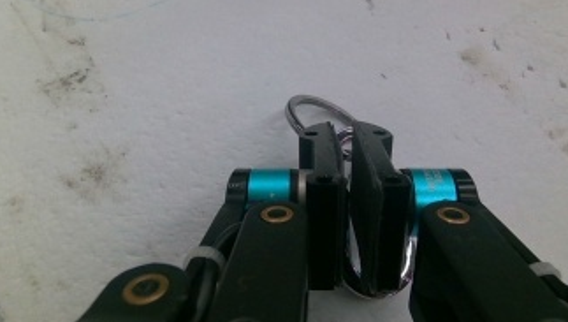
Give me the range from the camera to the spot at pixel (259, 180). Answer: ~8.6 cm.
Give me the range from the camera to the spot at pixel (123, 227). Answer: ~11.2 cm.
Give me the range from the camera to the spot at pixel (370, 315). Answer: ~10.4 cm.
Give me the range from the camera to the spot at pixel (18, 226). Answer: ~11.1 cm.
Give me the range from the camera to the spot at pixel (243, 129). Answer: ~12.8 cm.
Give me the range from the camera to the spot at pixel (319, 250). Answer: ~8.3 cm.
